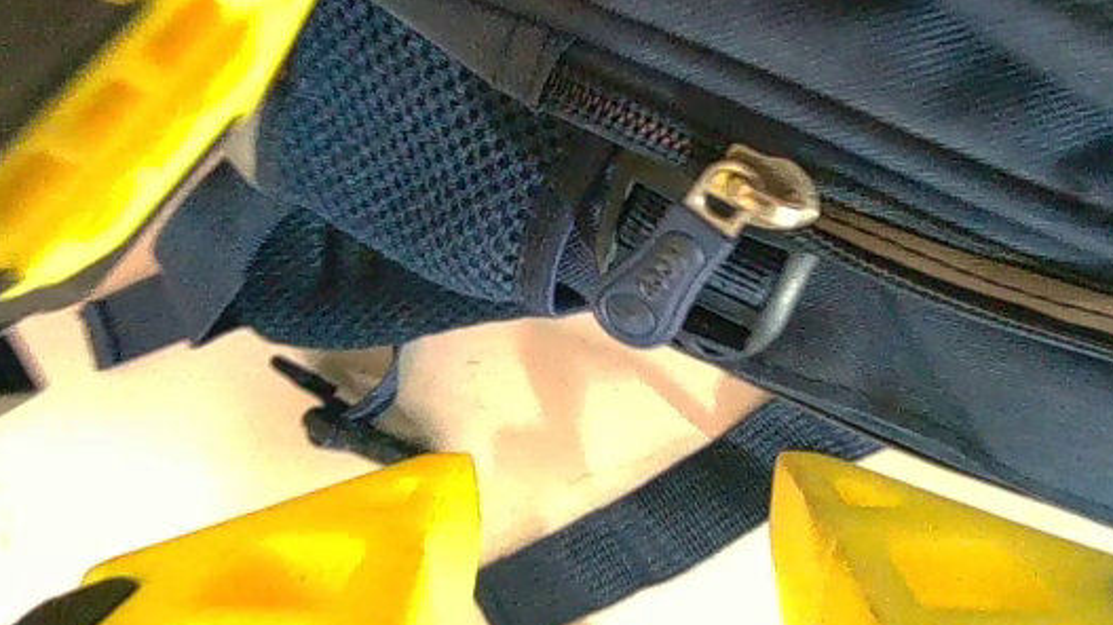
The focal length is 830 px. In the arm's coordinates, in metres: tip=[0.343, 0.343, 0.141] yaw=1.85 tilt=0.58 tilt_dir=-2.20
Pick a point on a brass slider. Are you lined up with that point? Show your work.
Brass slider: at (757, 199)
Where the gripper would land: (743, 386)
Error right in the image ~ 0.010 m
Error up in the image ~ 0.034 m
Image right, in the arm's axes = (cos(yaw), sin(yaw)) = (cos(1.85), sin(1.85)) = (-0.276, 0.961)
Image up, in the arm's axes = (-sin(yaw), cos(yaw)) = (-0.961, -0.276)
Move = error right * image right + error up * image up = 0.010 * (-0.276, 0.961) + 0.034 * (-0.961, -0.276) = (-0.035, 0.000) m
Goal = tip + move = (0.343, 0.343) + (-0.035, 0.000) = (0.308, 0.343) m
Distance to move = sqrt((-0.035)**2 + 0.000**2) = 0.035 m
Lined up (within 0.02 m)? 0.035 >= 0.02, so no
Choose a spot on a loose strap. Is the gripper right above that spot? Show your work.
Loose strap: at (640, 537)
Where the gripper would land: (743, 386)
Error right in the image ~ -0.043 m
Error up in the image ~ -0.060 m
Image right, in the arm's axes = (cos(yaw), sin(yaw)) = (cos(1.85), sin(1.85)) = (-0.276, 0.961)
Image up, in the arm's axes = (-sin(yaw), cos(yaw)) = (-0.961, -0.276)
Move = error right * image right + error up * image up = -0.043 * (-0.276, 0.961) + (-0.060) * (-0.961, -0.276) = (0.070, -0.025) m
Goal = tip + move = (0.343, 0.343) + (0.070, -0.025) = (0.413, 0.318) m
Distance to move = sqrt(0.070**2 + (-0.025)**2) = 0.074 m
Lined up (within 0.02 m)? 0.074 >= 0.02, so no
